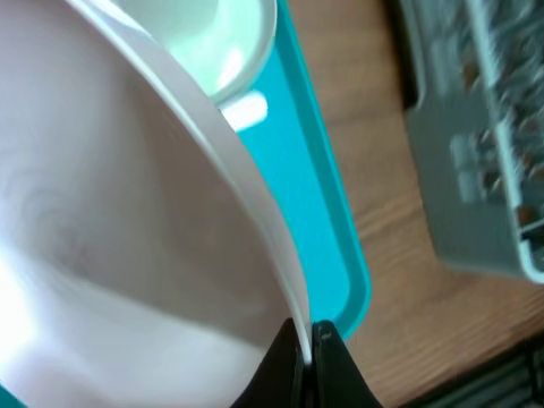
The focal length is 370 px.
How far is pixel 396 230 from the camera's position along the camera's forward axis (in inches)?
14.02

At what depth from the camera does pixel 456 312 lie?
374 millimetres

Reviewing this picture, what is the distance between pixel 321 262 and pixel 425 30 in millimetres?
222

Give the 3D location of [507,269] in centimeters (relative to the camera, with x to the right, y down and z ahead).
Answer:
(19.7, 5.5, 28.8)

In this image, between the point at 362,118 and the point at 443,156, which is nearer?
the point at 443,156

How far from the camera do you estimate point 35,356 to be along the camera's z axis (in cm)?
15.5

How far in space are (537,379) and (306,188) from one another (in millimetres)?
338

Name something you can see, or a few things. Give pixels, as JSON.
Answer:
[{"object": "pinkish white plate", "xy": [79, 204]}]

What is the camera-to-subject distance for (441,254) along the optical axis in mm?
358

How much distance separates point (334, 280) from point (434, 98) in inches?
7.36

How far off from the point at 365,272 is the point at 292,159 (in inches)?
4.81

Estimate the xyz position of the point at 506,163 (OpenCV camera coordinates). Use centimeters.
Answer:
(17.8, -3.1, 26.3)

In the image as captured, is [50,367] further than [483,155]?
No

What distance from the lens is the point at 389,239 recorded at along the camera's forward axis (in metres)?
0.355

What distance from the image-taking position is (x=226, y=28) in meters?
0.309

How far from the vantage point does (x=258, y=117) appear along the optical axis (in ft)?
1.027

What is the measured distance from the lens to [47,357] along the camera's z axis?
0.156 m

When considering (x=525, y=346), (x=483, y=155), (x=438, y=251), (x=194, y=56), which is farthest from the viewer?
(x=525, y=346)
